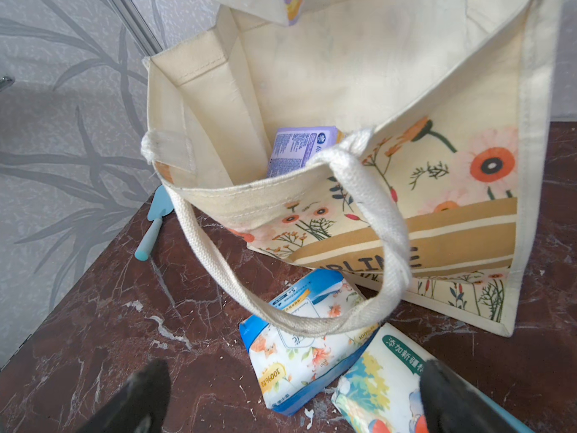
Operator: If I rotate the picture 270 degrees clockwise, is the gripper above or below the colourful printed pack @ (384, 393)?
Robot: below
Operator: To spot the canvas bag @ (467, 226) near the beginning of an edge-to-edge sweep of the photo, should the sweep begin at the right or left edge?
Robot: right
